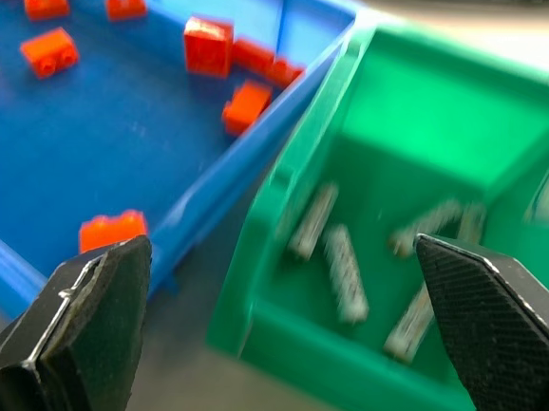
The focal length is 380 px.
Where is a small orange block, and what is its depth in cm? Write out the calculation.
Position in the image: (51, 51)
Edges: (30, 62), (73, 42)
Size in pixels = √((73 − 30)² + (62 − 42)²) = 47 px
True size ≈ 3.2 cm
Distance = focal length × true size / size in pixels = 380 × 3.2 / 47 = 25.9 cm
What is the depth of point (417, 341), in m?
0.177
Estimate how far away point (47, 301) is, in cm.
6.4
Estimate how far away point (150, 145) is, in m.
0.237
